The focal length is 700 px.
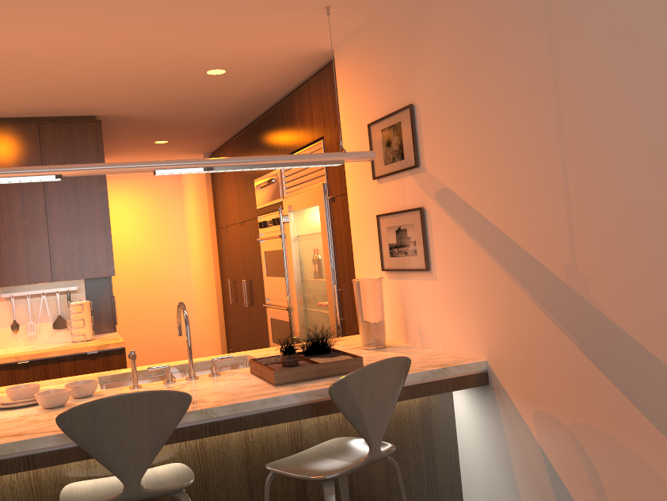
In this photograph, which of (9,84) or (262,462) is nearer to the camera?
(262,462)

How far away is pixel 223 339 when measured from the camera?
7789mm

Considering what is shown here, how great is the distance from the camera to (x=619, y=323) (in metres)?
2.21

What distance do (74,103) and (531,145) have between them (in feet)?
11.3

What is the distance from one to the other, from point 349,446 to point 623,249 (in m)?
1.25

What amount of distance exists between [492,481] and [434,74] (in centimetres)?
176

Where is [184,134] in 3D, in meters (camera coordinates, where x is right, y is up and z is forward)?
(-1.37, 1.07, 6.42)

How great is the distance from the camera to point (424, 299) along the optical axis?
3.36 metres

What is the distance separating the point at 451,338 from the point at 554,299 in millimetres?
760

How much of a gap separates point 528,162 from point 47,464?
195 centimetres

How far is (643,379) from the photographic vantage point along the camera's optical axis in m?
2.14

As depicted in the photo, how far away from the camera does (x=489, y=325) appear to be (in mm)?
2881

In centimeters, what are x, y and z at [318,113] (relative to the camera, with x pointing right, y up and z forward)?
(-10, 89, 453)

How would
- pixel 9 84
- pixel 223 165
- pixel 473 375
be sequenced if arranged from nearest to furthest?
pixel 473 375, pixel 223 165, pixel 9 84

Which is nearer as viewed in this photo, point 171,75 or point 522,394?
point 522,394

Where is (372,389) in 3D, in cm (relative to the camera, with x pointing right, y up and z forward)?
(13, -46, 237)

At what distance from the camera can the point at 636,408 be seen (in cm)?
218

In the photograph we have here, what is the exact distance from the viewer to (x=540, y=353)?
8.49ft

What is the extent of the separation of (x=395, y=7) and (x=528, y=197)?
4.34 ft

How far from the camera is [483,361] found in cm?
291

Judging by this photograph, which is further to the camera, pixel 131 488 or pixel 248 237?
pixel 248 237

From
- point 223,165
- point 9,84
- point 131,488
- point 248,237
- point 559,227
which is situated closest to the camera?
point 131,488

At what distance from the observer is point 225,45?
3.81m
